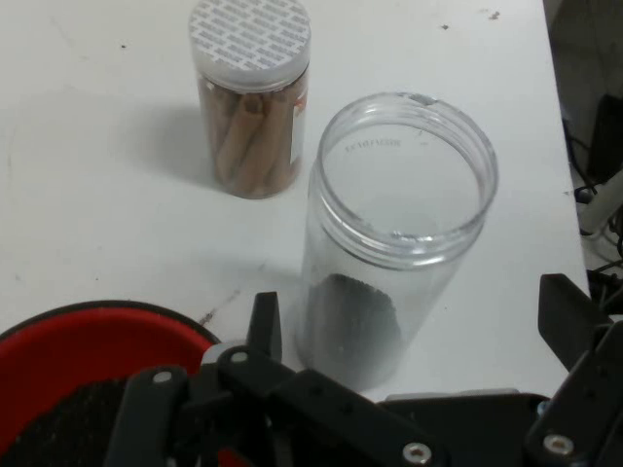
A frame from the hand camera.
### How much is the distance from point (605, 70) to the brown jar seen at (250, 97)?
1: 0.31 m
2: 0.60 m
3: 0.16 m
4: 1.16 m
4

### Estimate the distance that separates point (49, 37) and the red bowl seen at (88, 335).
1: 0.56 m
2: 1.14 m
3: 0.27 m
3

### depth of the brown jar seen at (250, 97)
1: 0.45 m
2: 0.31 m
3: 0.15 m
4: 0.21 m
2

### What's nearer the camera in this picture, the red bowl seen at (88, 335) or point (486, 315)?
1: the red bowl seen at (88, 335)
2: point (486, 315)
1

